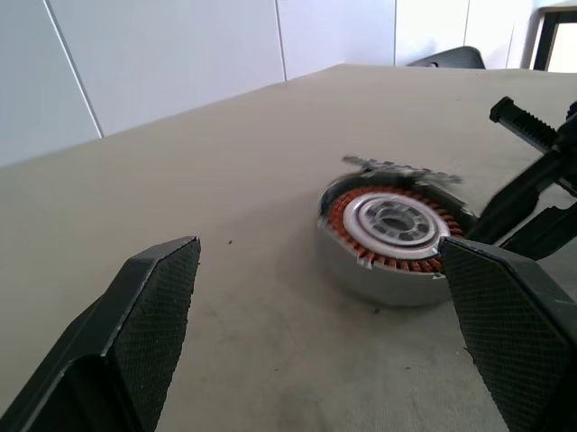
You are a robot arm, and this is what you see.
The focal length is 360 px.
[INFO] closer to camera (the spot at (223, 318) vs the spot at (417, 343)): The spot at (417, 343).
[INFO] the spot at (557, 178) camera range: 6.6 inches.
[INFO] the spot at (334, 390) camera distance: 6.0 inches.
[INFO] farther of the spot at (315, 259) and the spot at (266, 418): The spot at (315, 259).
[INFO] range to the spot at (306, 330): 7.2 inches.
